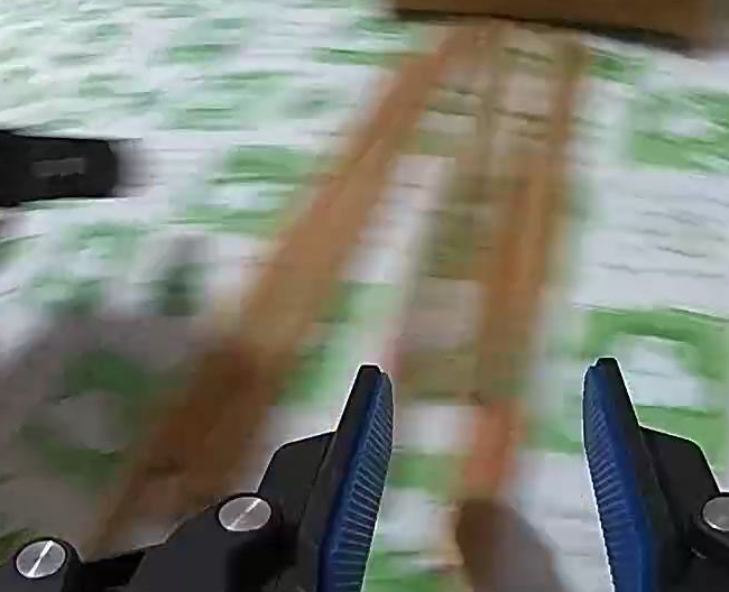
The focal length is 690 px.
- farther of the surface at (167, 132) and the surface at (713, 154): surface at (167, 132)
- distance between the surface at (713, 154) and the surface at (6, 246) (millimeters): 267
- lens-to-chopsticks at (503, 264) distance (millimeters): 187
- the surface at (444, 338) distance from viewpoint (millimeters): 177
